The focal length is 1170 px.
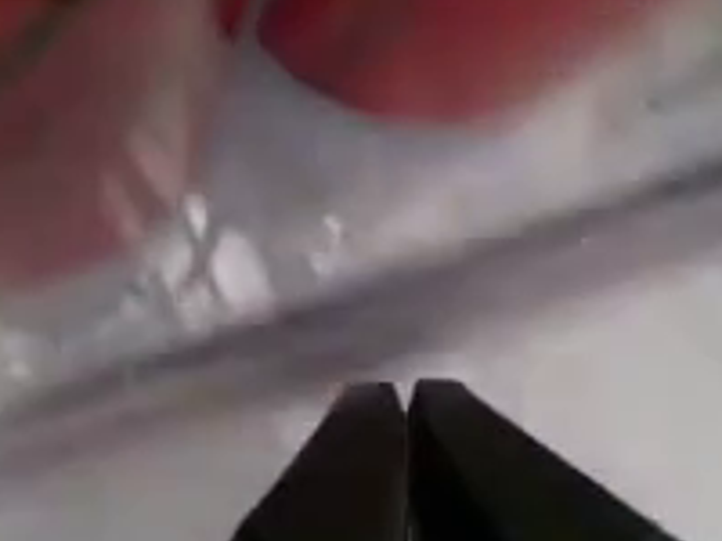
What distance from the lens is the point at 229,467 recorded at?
0.177 metres

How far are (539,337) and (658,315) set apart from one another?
0.021m

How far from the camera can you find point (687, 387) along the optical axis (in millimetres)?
195

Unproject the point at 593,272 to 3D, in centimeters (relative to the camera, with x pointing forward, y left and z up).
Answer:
(19.5, -3.8, 0.0)

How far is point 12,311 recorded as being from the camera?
172 mm

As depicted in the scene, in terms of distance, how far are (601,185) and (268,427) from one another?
0.227ft

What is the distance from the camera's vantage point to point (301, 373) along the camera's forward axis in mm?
181

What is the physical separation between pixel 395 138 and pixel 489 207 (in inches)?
0.75

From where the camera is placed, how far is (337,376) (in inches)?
7.19

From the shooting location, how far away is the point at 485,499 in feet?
0.268

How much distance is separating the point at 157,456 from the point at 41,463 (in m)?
0.017

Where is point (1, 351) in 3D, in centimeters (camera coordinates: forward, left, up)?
(17.2, 5.4, -1.2)

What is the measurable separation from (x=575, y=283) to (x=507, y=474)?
111 mm

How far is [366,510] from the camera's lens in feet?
0.257

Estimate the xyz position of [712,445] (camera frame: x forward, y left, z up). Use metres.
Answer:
(0.195, -0.057, -0.029)

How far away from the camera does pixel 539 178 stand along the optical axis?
195 millimetres

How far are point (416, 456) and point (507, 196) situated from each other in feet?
0.336

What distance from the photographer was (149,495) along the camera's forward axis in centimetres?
17.3
